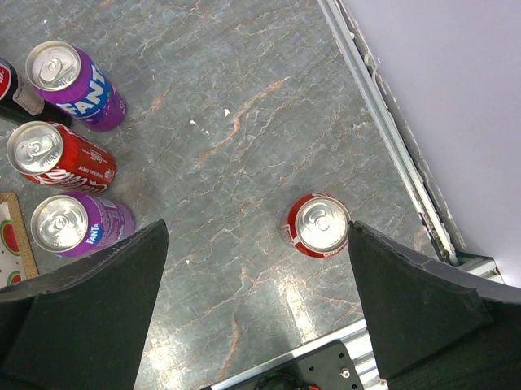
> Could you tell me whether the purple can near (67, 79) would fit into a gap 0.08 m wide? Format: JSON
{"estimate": true}
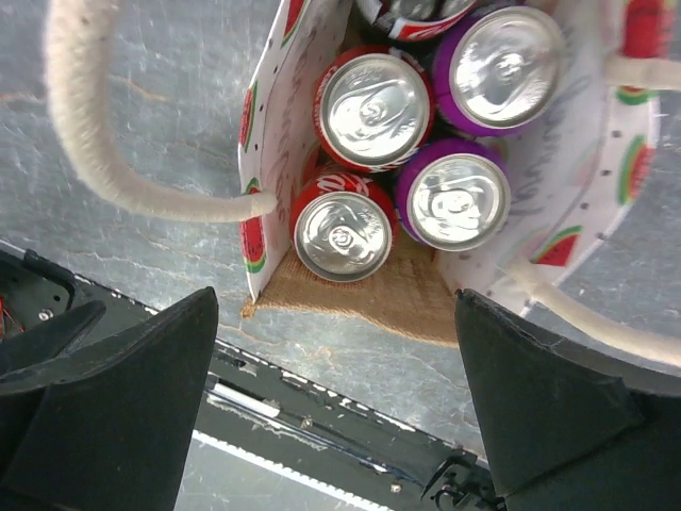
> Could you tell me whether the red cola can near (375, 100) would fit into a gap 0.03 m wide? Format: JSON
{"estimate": false}
